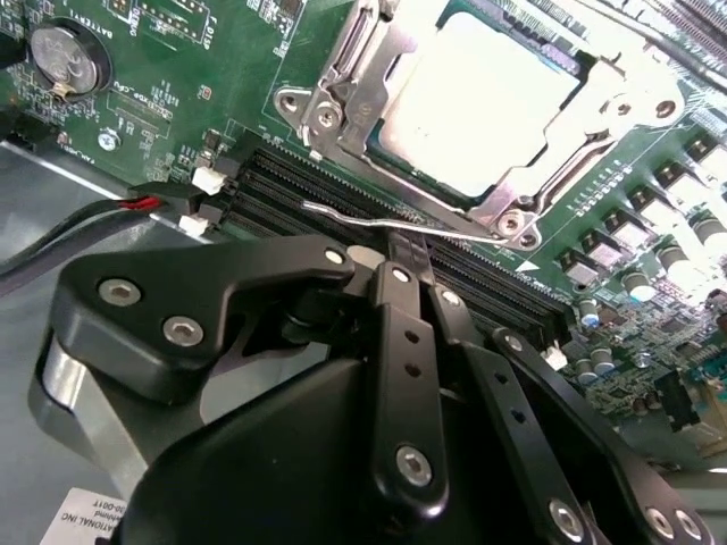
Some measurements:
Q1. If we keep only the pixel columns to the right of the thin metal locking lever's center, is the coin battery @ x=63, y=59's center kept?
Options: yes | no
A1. no

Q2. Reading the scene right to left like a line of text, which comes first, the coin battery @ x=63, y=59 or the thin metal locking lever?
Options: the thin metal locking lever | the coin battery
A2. the thin metal locking lever

